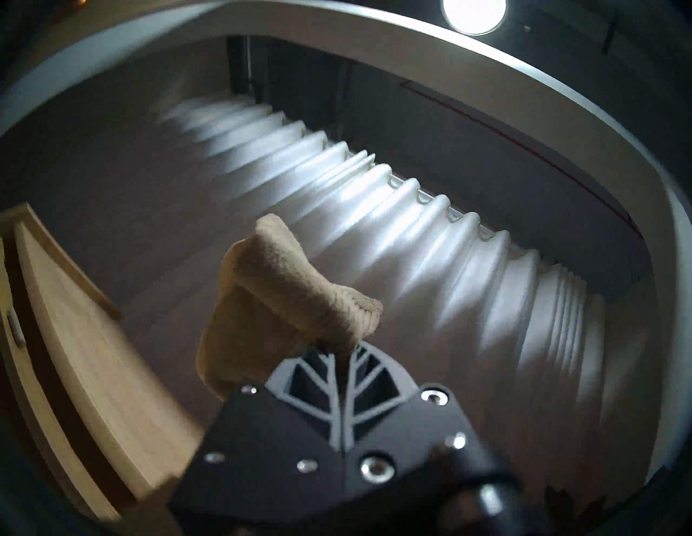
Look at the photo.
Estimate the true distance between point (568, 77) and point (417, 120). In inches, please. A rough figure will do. 57 in.
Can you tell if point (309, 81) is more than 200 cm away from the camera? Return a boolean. True
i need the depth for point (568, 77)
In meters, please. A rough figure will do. 1.67 m.
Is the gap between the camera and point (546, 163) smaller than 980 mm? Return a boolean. False
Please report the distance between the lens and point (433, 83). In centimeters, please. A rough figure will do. 101 cm.
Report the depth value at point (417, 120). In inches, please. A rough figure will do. 103 in.
